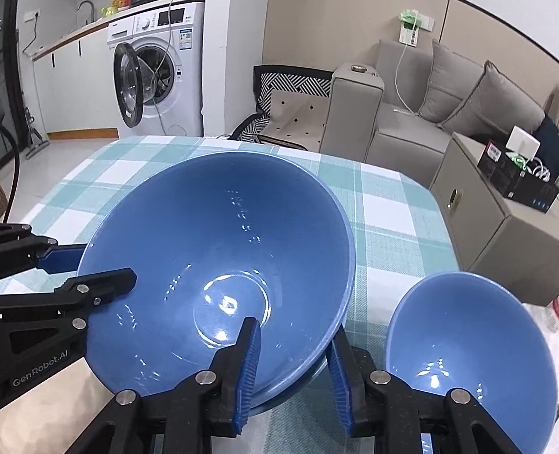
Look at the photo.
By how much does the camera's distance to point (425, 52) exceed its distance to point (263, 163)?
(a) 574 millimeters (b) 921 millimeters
b
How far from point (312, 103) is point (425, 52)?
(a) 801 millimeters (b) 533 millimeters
a
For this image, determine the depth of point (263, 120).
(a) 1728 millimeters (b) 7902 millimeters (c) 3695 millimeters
a
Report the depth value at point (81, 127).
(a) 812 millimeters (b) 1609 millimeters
b
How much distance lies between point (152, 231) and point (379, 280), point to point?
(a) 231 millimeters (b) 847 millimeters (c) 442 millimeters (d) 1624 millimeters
a
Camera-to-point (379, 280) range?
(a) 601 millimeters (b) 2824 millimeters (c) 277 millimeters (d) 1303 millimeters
c
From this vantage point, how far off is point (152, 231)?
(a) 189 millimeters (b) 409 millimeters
a
